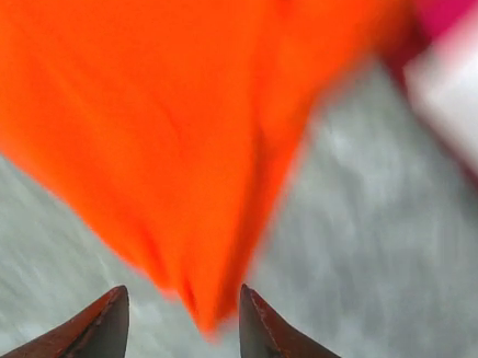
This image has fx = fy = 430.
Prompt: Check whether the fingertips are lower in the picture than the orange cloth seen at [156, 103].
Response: yes

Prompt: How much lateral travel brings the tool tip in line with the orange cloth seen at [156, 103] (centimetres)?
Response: left by 1.5

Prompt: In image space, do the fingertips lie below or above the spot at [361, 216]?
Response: below

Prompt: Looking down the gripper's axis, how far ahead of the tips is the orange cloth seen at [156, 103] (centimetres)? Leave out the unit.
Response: 10.3

